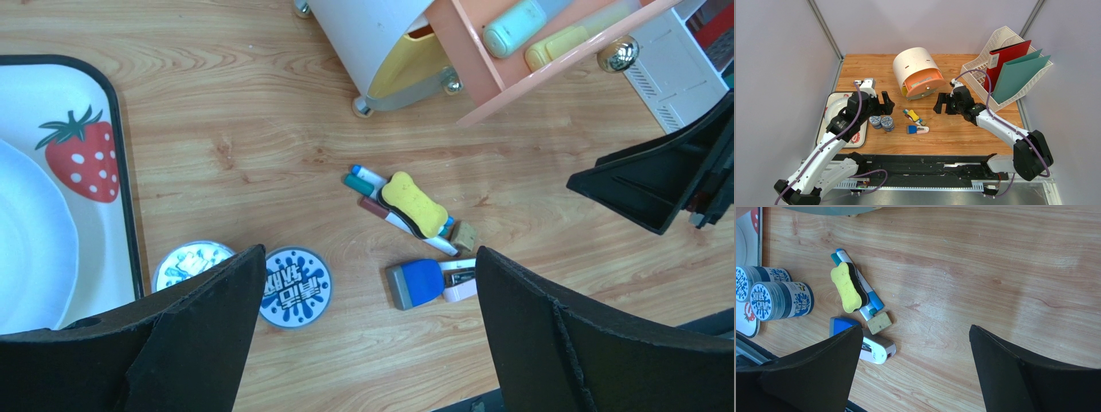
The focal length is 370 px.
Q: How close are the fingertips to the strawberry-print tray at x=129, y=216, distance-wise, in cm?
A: about 26.0 centimeters
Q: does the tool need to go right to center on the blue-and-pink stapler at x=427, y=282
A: yes
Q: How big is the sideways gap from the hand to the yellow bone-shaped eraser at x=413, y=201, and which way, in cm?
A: right 4.0 centimeters
